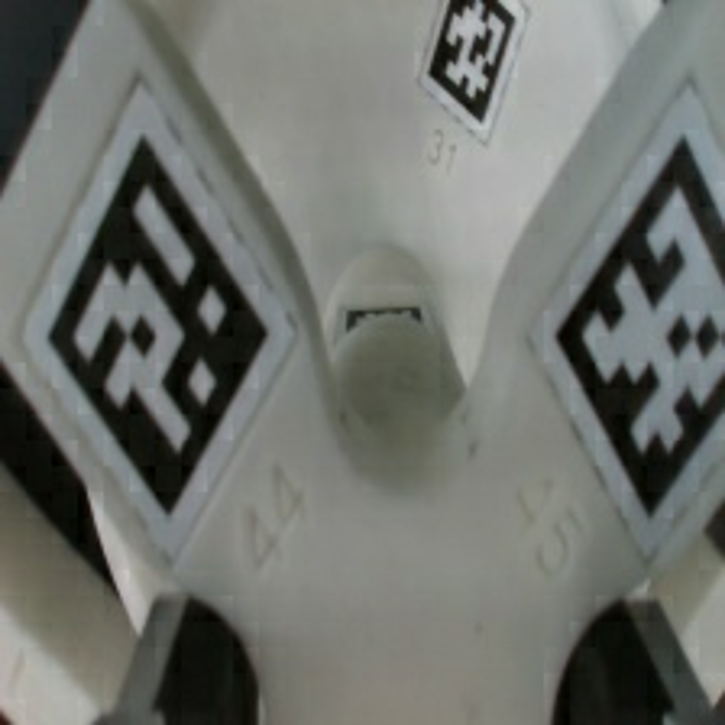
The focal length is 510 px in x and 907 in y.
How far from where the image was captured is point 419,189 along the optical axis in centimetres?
16.1

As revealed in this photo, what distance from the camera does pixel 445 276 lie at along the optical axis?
16.6 centimetres

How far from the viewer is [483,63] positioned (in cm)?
15.4

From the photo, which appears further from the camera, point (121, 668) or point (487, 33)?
point (121, 668)

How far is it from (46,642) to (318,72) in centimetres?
13.4

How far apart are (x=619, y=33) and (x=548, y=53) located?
2.0 cm

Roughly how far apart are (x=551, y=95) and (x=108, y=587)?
176 mm

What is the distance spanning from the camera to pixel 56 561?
175 mm

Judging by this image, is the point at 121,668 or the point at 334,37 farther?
the point at 121,668

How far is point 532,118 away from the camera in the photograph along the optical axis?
158 mm

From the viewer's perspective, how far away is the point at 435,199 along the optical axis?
16.2 centimetres

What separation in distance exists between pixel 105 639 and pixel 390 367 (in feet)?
0.425

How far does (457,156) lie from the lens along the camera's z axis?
160 mm

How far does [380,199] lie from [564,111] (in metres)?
0.058

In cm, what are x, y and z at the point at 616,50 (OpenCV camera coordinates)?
(7.4, -5.1, 15.2)

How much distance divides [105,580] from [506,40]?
17.1 centimetres

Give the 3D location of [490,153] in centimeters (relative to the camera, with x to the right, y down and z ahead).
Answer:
(3.8, -3.6, 15.9)

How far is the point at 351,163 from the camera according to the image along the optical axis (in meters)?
0.159

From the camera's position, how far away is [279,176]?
160 millimetres

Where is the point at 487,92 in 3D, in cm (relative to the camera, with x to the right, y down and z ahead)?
(3.6, -4.5, 15.6)
